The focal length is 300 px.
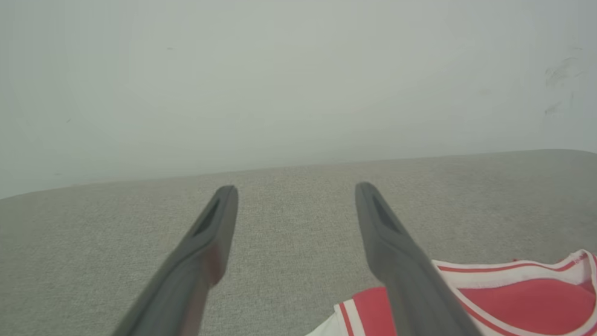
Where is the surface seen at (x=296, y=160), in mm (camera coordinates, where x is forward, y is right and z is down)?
(663, -6, -17)

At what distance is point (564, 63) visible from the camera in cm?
64.1

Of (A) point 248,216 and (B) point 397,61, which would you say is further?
(B) point 397,61

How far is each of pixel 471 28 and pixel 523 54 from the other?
0.503ft

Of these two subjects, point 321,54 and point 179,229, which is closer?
point 179,229

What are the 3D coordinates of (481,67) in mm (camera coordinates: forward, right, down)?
(620, 395, -218)

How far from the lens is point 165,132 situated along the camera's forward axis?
59.7 centimetres

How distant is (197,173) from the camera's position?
0.644 meters

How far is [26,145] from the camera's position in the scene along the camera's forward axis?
57.4 cm

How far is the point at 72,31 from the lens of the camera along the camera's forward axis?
0.495m

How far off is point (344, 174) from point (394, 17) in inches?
12.97

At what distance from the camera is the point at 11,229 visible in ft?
1.160

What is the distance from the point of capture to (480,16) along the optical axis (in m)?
0.569

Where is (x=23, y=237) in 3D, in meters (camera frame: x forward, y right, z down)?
(0.340, -0.319, 0.080)

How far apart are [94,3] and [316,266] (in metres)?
0.540

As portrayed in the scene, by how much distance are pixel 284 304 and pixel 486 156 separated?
0.453 metres

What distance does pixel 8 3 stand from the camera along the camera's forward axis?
463mm

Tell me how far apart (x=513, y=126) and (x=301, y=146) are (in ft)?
1.734

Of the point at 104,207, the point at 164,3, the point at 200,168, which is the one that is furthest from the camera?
the point at 200,168

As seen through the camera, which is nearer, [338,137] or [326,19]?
[326,19]

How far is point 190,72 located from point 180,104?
0.065m

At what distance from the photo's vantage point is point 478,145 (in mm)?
717

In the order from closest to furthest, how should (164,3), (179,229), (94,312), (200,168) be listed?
1. (94,312)
2. (179,229)
3. (164,3)
4. (200,168)
